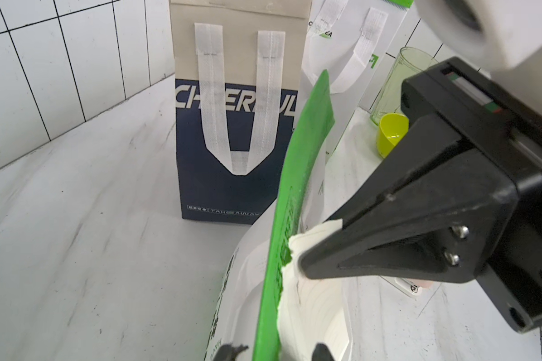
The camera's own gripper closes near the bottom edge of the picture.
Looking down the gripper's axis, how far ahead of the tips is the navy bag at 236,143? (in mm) Roughly 241 millimetres
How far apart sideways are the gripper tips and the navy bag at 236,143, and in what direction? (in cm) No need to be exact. Left 3 centimetres
